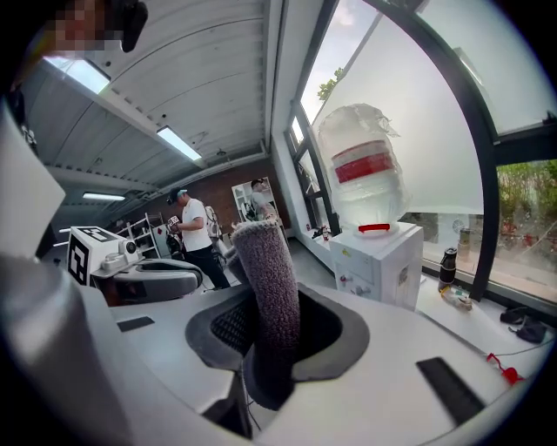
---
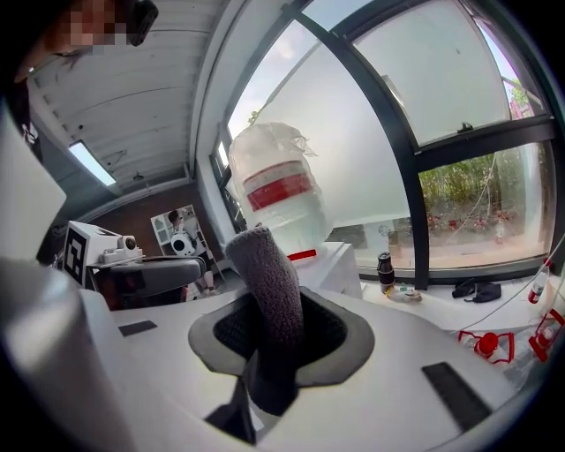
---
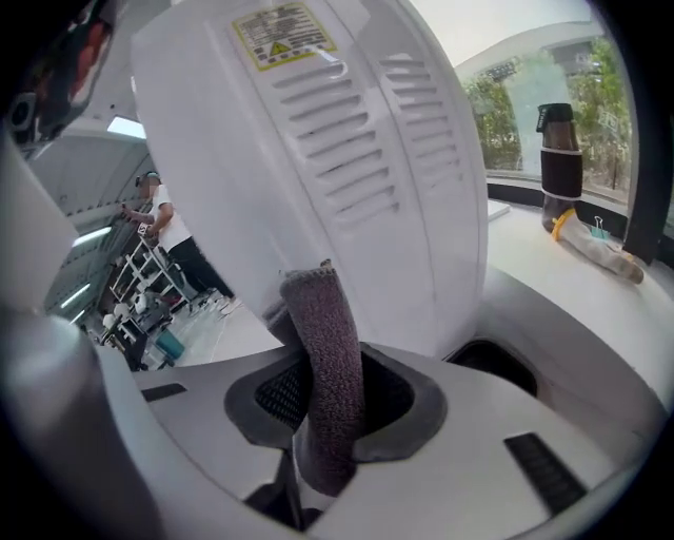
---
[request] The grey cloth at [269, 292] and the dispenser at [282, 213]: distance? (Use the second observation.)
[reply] 30.1 cm
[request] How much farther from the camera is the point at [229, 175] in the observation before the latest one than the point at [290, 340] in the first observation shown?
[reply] 205.7 cm
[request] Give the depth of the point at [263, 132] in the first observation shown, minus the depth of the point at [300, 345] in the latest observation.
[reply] 287.8 cm
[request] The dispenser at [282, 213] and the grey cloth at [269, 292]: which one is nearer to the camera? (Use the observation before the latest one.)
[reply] The grey cloth
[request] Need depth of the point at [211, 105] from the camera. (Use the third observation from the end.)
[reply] 163.8 cm
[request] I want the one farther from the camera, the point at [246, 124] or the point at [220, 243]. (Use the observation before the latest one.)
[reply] The point at [220, 243]
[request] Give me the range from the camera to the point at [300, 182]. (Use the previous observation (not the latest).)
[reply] 37.4 cm
